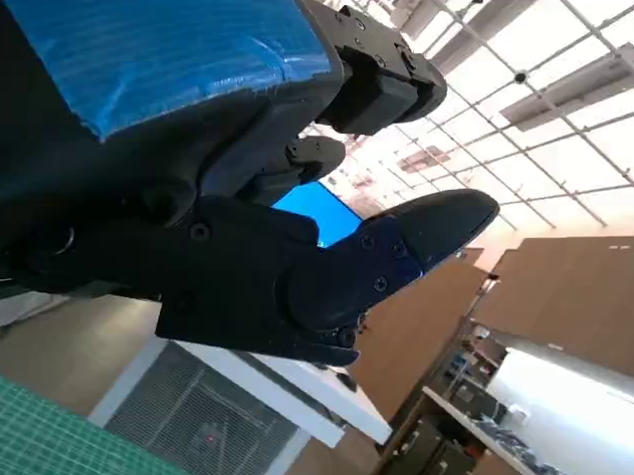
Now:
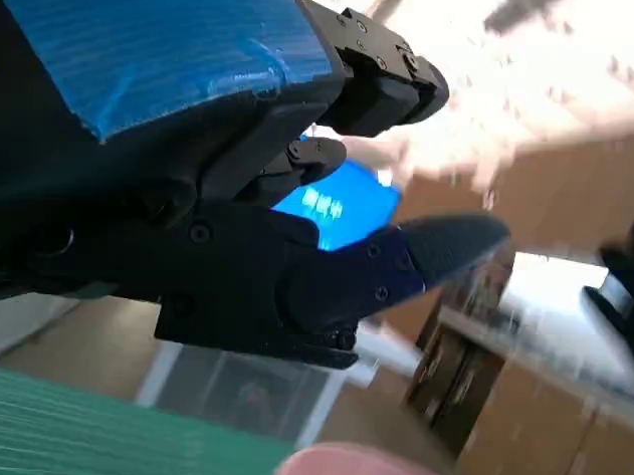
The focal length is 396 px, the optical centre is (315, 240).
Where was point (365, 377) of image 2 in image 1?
[332, 436]
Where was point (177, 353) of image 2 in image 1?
[141, 377]
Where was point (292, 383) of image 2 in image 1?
[255, 430]
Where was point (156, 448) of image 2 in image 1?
[75, 466]
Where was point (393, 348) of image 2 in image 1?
[368, 412]
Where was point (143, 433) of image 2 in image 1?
[66, 446]
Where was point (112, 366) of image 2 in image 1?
[74, 376]
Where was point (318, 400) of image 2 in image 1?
[278, 454]
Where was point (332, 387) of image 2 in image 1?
[297, 442]
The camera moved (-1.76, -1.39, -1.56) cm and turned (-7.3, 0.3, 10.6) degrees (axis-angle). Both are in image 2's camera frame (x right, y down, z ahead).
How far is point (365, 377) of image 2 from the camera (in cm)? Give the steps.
In image 1: (332, 436)
Lens distortion: small
With the camera's turn undone = (332, 436) rotated by (7.3, -0.3, -10.6) degrees = (359, 371)
Parallax in x = 359 - 365 = -6 px, too small to triangulate
Depth ≈ 102.7 cm
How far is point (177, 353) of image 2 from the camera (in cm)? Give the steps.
In image 1: (141, 377)
Lens distortion: small
With the camera's turn undone = (141, 377) rotated by (7.3, -0.3, -10.6) degrees = (168, 351)
Parallax in x = 168 - 177 = -9 px, too small to triangulate
Depth ≈ 111.6 cm
